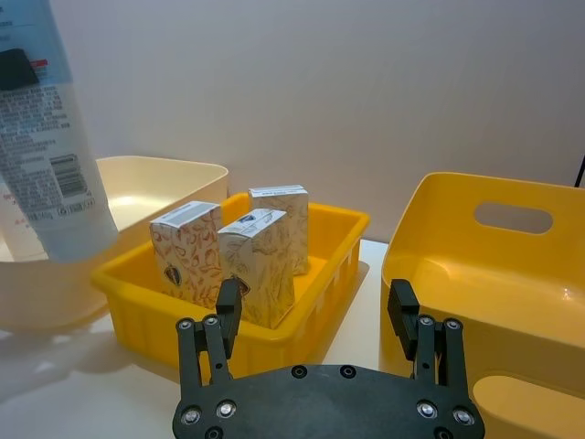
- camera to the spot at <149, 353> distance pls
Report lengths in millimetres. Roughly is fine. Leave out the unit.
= 297
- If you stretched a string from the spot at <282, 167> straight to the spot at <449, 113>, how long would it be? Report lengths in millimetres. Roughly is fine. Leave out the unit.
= 238
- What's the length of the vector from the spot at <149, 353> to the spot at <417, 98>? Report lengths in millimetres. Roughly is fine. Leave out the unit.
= 400
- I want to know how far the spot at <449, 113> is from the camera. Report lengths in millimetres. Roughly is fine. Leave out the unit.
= 429
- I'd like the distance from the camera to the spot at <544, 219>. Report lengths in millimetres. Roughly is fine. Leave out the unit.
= 425
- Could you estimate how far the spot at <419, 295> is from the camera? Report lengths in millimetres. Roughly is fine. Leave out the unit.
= 398
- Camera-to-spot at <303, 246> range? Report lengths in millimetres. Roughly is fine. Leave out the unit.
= 406
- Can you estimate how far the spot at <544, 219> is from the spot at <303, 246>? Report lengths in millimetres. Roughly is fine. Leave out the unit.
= 291
